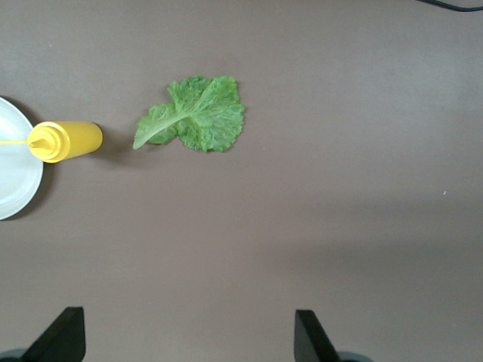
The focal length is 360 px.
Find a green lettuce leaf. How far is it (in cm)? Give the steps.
Location: (205, 112)
Edges: (148, 111), (243, 114)
Span in the image = sqrt((243 - 148)^2 + (114 - 111)^2) = 95 px
Physical span ≈ 14.2 cm
Distance from the camera = focal length * physical span / span in the image = 360 * 14.2 / 95 = 53.8 cm
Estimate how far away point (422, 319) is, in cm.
60.0
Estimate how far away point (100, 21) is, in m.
0.52
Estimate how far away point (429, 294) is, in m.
0.59
